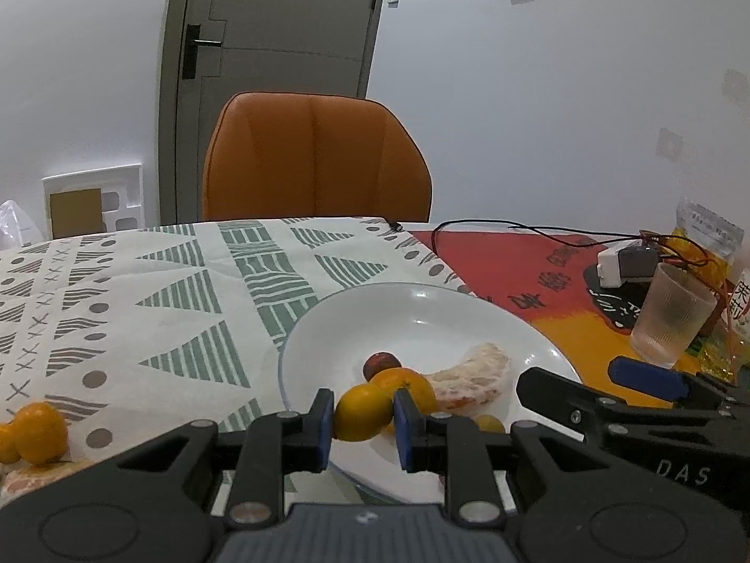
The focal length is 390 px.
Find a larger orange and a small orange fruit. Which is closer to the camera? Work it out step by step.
Larger orange: at (400, 377), depth ≈ 22.0 cm
Small orange fruit: at (41, 432), depth ≈ 14.8 cm
Compare the depths: 14.8 < 22.0
Answer: small orange fruit
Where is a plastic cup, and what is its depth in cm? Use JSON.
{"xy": [680, 303], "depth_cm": 30.9}
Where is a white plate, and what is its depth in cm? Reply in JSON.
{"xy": [429, 327], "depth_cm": 30.9}
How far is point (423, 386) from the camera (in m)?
0.223
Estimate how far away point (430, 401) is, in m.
0.223
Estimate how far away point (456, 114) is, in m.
1.098
